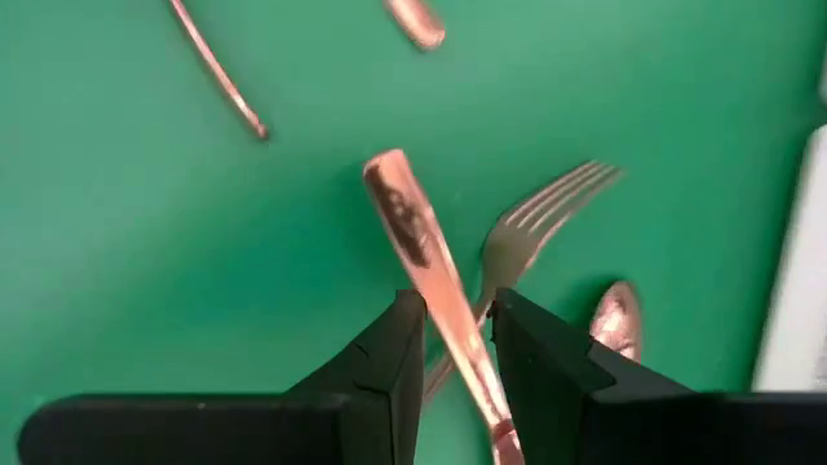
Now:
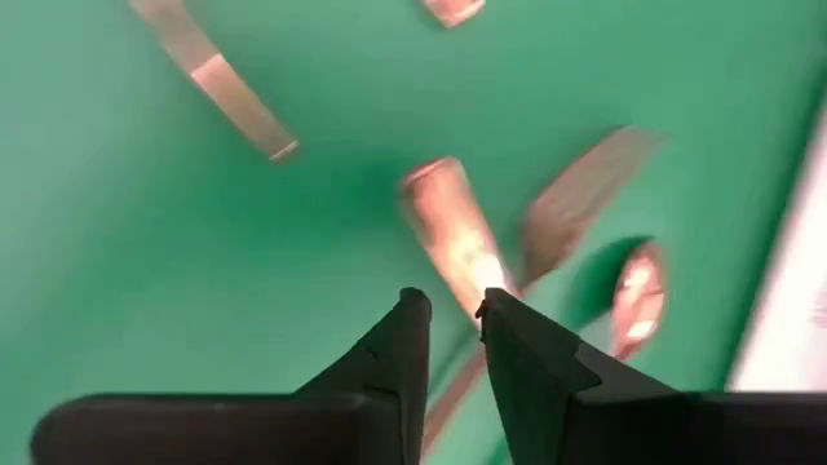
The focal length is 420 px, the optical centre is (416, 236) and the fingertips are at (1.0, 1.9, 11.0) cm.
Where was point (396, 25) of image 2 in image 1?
[376, 42]
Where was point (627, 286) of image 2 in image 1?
[600, 332]
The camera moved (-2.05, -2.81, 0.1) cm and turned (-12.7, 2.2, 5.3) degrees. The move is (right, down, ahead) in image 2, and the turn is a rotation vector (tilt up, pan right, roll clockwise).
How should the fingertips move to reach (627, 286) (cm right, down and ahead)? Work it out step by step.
Same point in image 1: (600, 332)
Lens distortion: small
With the camera's turn undone = (600, 332) rotated by (12.7, -2.2, -5.3) degrees = (581, 221)
Parallax in y = 221 − 286 = -65 px
Pixels from centre = 221 − 236 = -15 px
Depth = (focal length × move down − pixels from centre × move ahead) ÷ parallax = (420 × (-2.81) − (-15) × 0.1) ÷ (-65) = (-1180.2 − (-1.5)) ÷ (-65) = -1178.7 ÷ (-65) = 18.1 cm
Right of the camera = (x − centre x) × depth ÷ focal length = (627 − 416) × 18.1 ÷ 420 = 9.1 cm
Down from the camera = (y − centre y) × depth ÷ focal length = (286 − 236) × 18.1 ÷ 420 = 2.2 cm
Offset = (right, down, depth) − fingertips = (9.1, 2.2, 18.1) − (1.0, 1.9, 11.0) = (8.1, 0.3, 7.1) cm
Is that point where the fingertips would close? no
